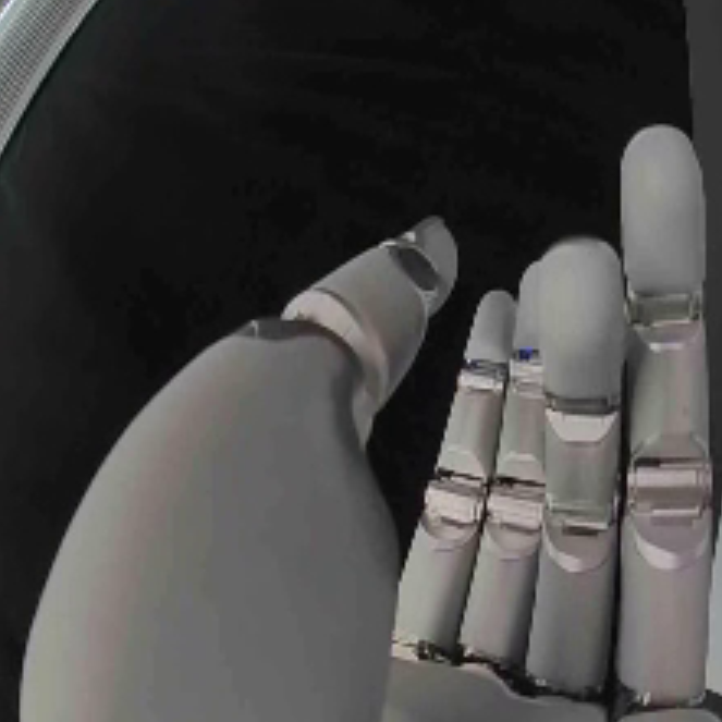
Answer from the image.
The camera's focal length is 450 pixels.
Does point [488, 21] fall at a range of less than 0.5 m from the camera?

No

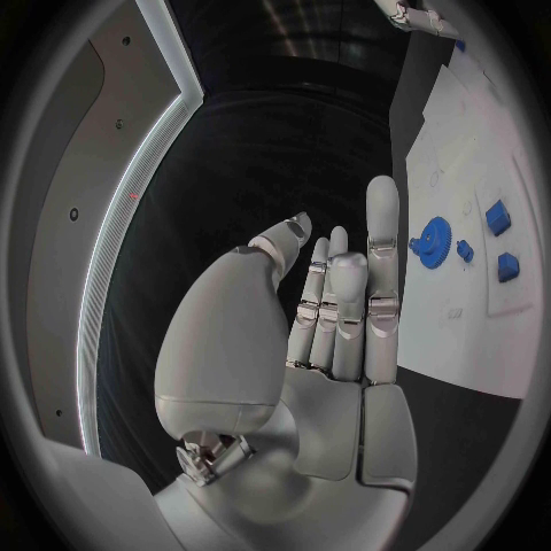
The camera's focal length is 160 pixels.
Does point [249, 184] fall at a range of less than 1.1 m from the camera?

Yes

